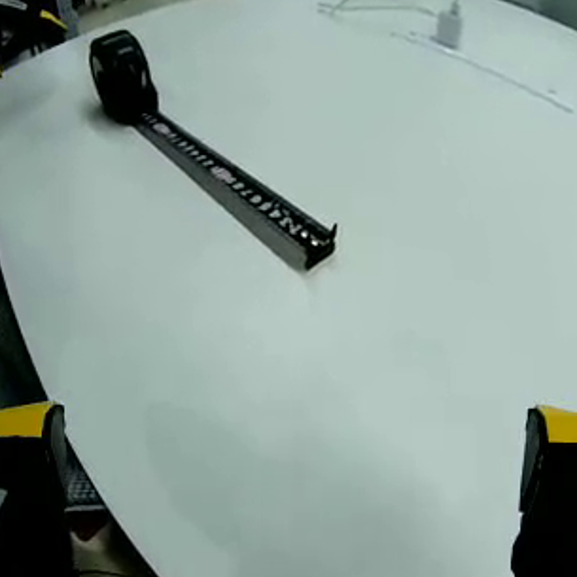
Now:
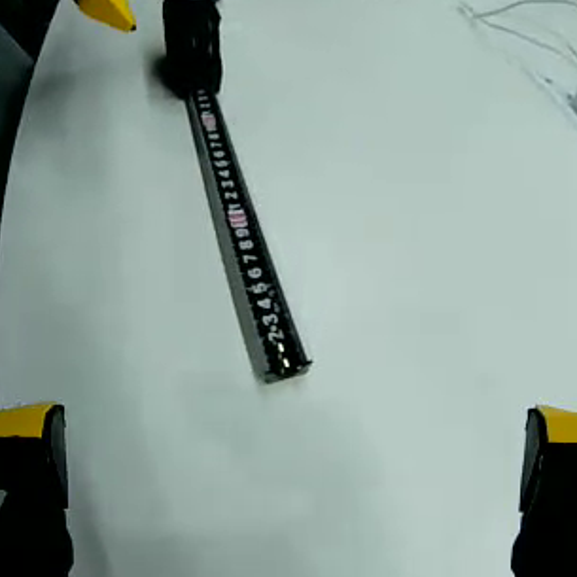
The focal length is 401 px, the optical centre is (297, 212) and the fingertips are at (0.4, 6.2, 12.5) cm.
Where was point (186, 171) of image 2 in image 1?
[159, 167]
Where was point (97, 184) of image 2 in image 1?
[82, 200]
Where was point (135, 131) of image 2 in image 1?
[95, 158]
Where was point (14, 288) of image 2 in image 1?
[30, 298]
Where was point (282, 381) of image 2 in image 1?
[320, 263]
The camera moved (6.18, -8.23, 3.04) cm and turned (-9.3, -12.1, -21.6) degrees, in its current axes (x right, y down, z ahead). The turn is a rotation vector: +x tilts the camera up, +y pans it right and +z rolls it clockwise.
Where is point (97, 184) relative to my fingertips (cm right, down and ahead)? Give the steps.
Same point in image 1: (82, 200)
Lens distortion: noticeable, but triangulation still works here
Without the rotation = (82, 200) rotated by (9.3, 12.1, 21.6) degrees = (204, 79)
Disparity in x = 204 − 97 = 107 px
Pixels from centre = 204 − 297 = -93 px
Depth = (focal length × move right − pixels from centre × move ahead) ÷ disparity = (401 × 6.18 − (-93) × 3.04) ÷ 107 = (2478.18 − (-282.72)) ÷ 107 = 2760.9 ÷ 107 = 25.8 cm
Right of the camera ≈ -14.2 cm
Down from the camera ≈ -2.0 cm
From the fingertips = (right, down, depth) − fingertips = (-14.2, -2.0, 25.8) − (0.4, 6.2, 12.5) = (-14.6, -8.2, 13.3) cm
Between the fingers? no
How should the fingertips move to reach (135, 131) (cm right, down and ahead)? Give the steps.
Same point in image 1: (95, 158)
Lens distortion: noticeable, but triangulation still works here
Without the rotation = (95, 158) rotated by (9.3, 12.1, 21.6) degrees = (228, 43)
Disparity in x = 228 − 135 = 93 px
Pixels from centre = 228 − 297 = -69 px
Depth = (focal length × move right − pixels from centre × move ahead) ÷ disparity = (401 × 6.18 − (-69) × 3.04) ÷ 93 = (2478.18 − (-209.76)) ÷ 93 = 2687.94 ÷ 93 = 28.9 cm
Right of the camera ≈ -12.6 cm
Down from the camera ≈ -6.3 cm
From the fingertips = (right, down, depth) − fingertips = (-12.6, -6.3, 28.9) − (0.4, 6.2, 12.5) = (-13.0, -12.5, 16.4) cm
Between the fingers? no
